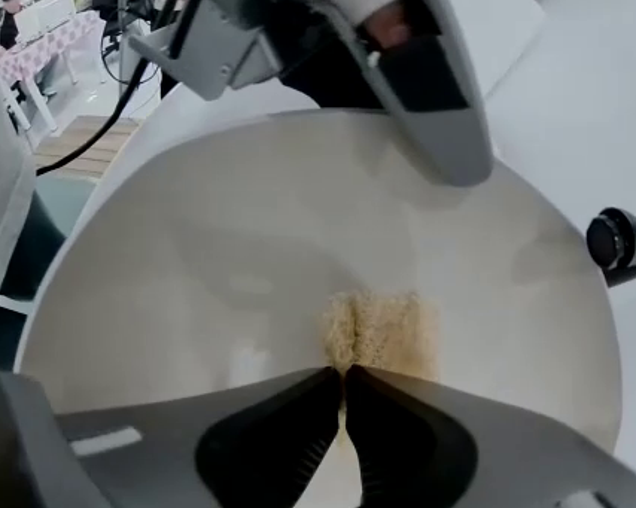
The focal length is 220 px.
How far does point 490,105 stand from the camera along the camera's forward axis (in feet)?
0.82

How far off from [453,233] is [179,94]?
251mm

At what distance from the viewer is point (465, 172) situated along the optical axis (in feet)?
0.27

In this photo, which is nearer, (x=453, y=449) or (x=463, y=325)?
(x=453, y=449)

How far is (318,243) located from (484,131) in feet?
0.30

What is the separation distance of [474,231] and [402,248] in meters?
0.05

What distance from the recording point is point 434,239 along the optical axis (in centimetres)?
12.1

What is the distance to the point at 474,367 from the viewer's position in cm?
12.2

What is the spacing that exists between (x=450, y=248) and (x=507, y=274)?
4.5cm

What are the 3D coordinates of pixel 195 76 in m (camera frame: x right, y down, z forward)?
(-0.057, -0.079, 0.081)

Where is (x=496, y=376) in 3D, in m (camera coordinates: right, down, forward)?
(0.123, 0.087, 0.117)

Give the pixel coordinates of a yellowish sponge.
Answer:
(379,328)

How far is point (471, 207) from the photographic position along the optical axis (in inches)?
4.26

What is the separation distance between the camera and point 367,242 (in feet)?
0.40

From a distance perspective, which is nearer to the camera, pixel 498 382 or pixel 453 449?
pixel 453 449

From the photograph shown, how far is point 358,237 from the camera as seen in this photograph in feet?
0.40

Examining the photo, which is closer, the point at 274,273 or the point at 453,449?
the point at 453,449

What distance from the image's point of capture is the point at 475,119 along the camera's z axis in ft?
0.19
